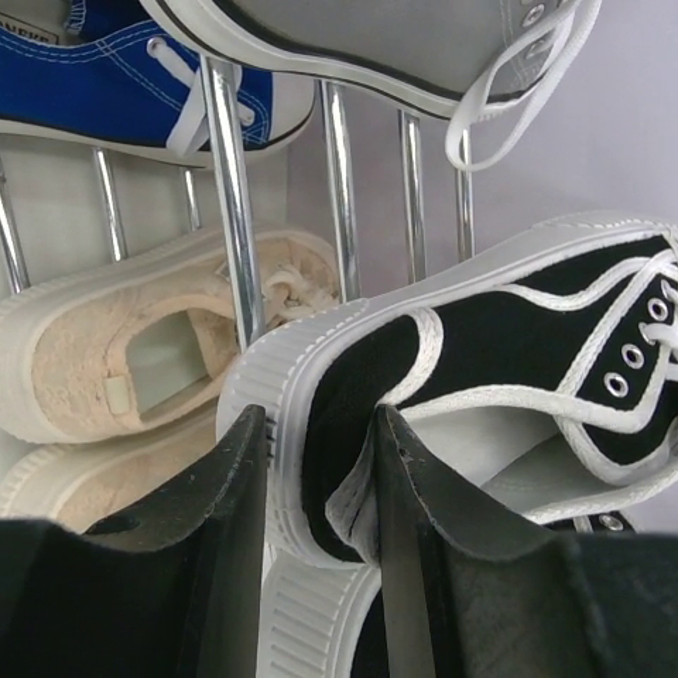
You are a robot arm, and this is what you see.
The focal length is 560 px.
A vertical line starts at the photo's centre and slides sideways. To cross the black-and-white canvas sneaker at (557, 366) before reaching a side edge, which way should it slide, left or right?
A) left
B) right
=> B
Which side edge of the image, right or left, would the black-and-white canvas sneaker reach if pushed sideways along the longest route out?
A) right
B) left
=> B
